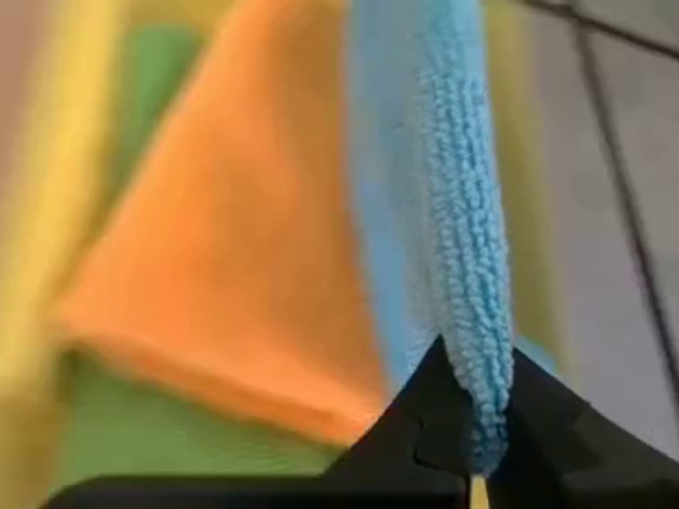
What's the z-distance of point (267, 418) from the camera? ~17.7 centimetres
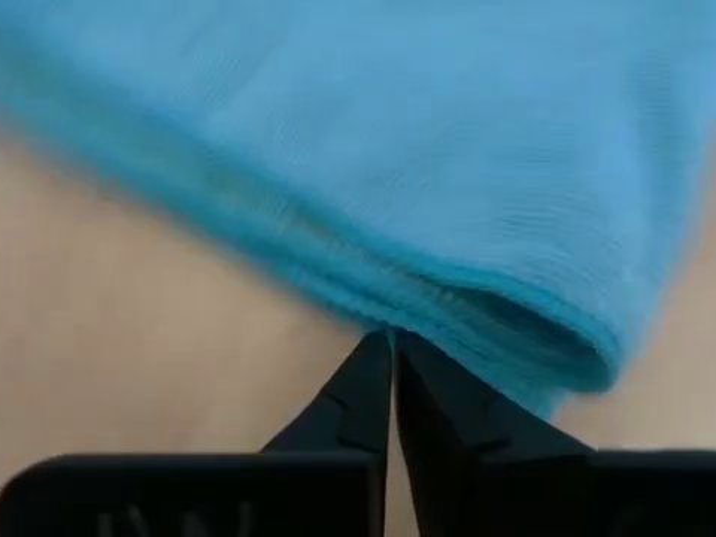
What's the z-distance of point (682, 41) from the camera? ~13.5 centimetres
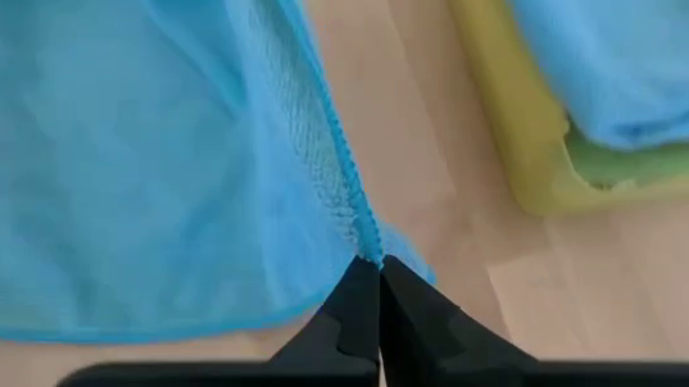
What's the z-distance of point (36, 336) from the camera? ~21.3 centimetres
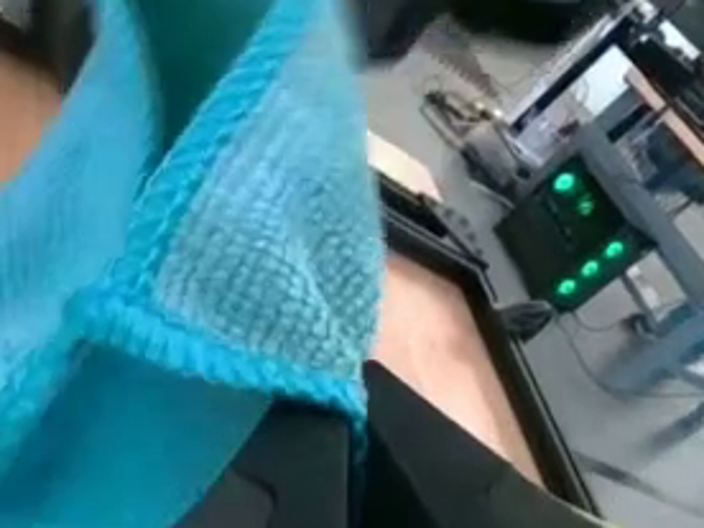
What's the z-distance of point (480, 187) from the camera? ~402.2 centimetres
